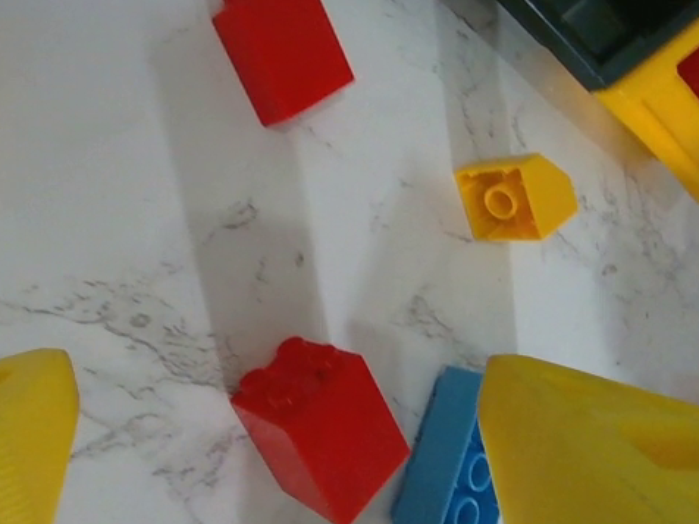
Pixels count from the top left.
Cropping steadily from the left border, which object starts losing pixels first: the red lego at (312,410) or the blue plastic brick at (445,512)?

the red lego

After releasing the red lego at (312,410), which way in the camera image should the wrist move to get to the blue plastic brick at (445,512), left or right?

right

